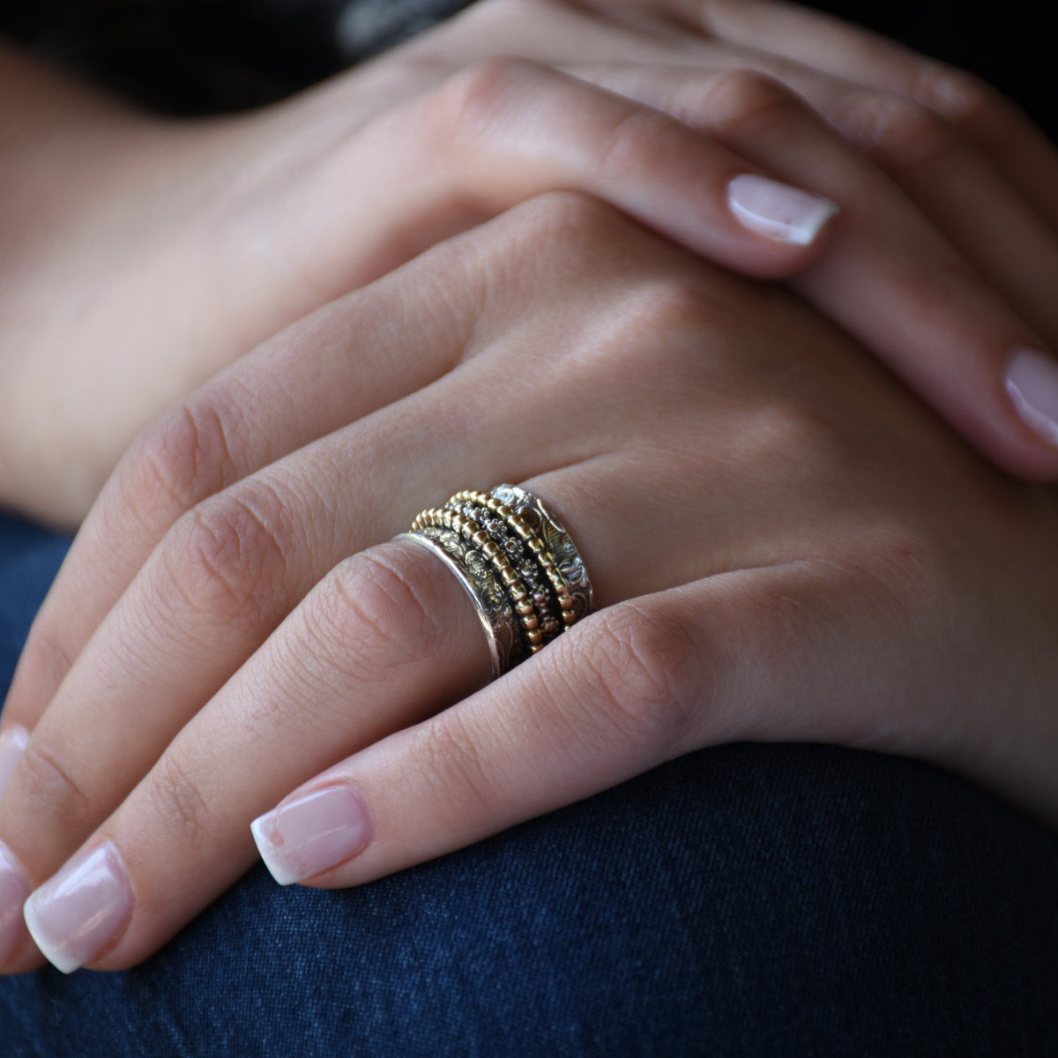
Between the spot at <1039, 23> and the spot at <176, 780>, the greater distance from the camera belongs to the spot at <1039, 23>.
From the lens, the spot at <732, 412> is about 0.195 m away.
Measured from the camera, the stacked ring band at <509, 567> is 0.178 m away.
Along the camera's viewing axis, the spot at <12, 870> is 0.185 m out.
